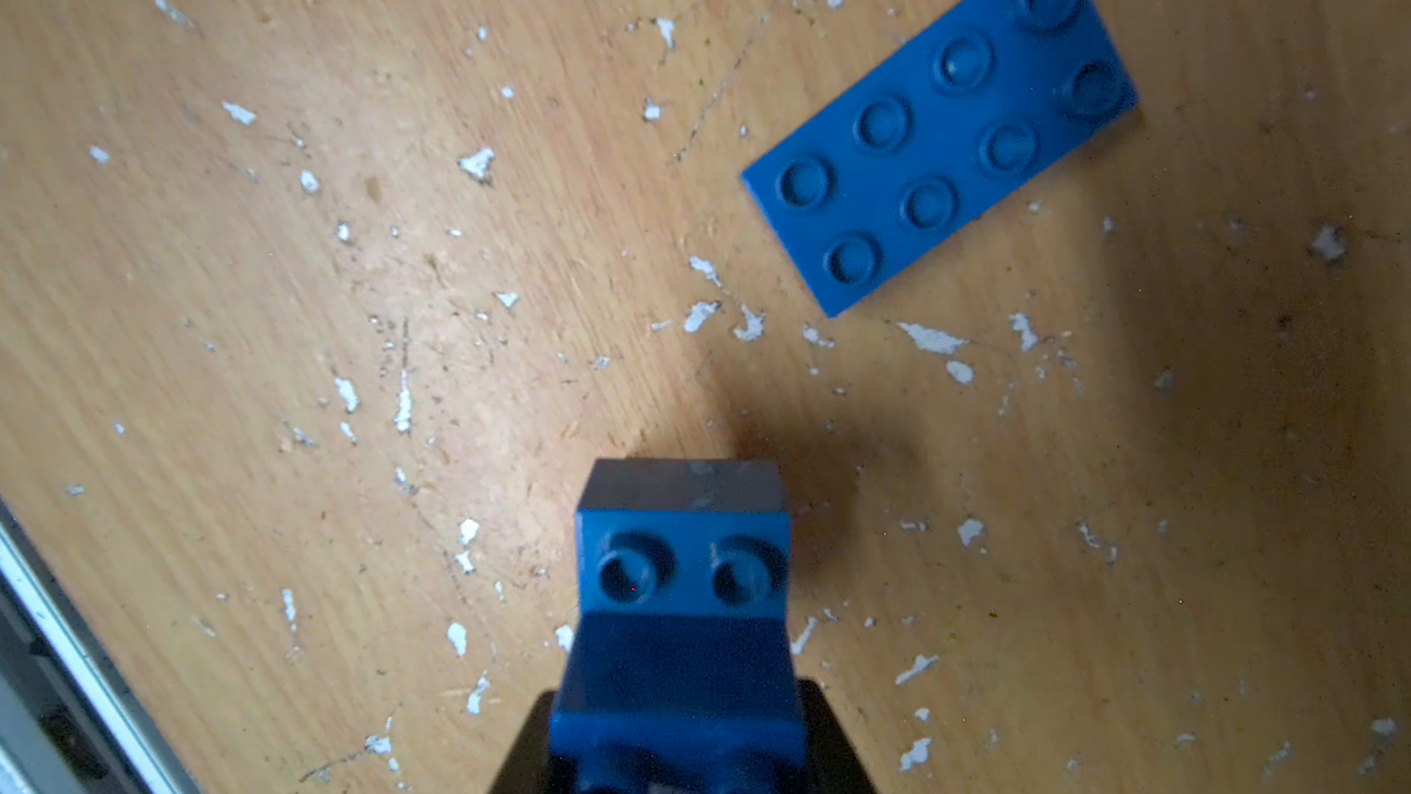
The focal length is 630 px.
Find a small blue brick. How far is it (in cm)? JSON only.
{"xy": [673, 771], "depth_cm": 7.7}
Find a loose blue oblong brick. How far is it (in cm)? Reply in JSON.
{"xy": [941, 122], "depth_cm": 10.3}
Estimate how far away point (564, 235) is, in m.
0.13
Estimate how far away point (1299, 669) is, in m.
0.14
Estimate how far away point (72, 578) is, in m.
0.16
